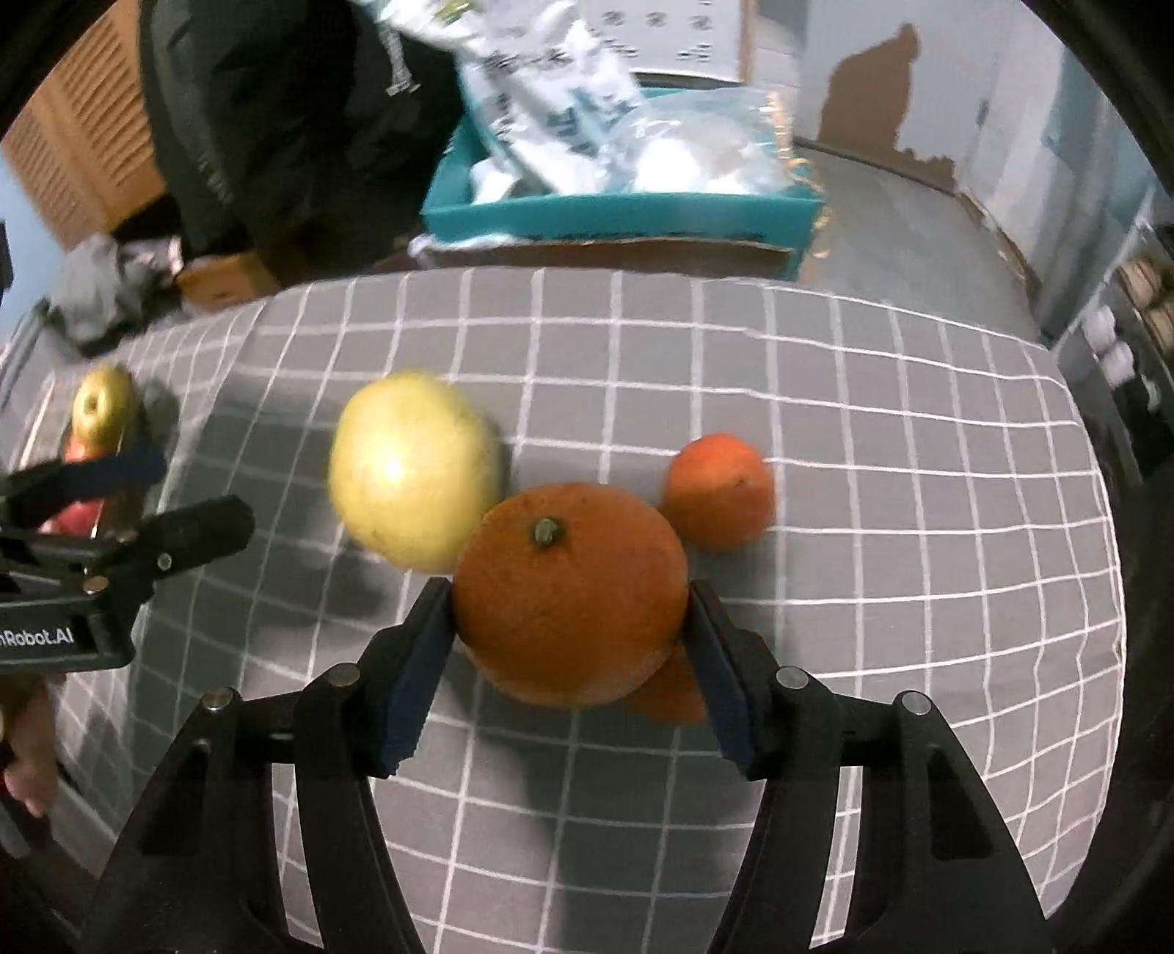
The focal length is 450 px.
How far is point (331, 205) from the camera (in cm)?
47.4
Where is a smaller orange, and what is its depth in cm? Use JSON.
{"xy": [719, 485], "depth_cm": 15.5}
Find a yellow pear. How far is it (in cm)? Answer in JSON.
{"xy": [413, 478], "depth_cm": 14.8}
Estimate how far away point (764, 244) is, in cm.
33.5
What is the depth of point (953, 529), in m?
0.166
